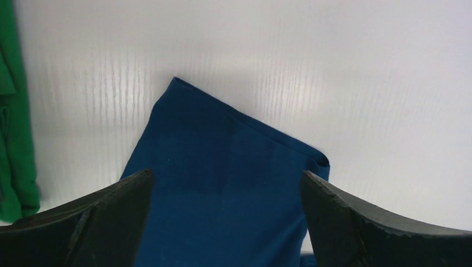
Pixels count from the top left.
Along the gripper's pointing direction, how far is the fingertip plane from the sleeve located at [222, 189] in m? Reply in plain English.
Something like 0.022m.
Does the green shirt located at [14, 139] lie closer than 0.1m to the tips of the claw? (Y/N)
N
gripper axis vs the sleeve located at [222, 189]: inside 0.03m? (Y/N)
N
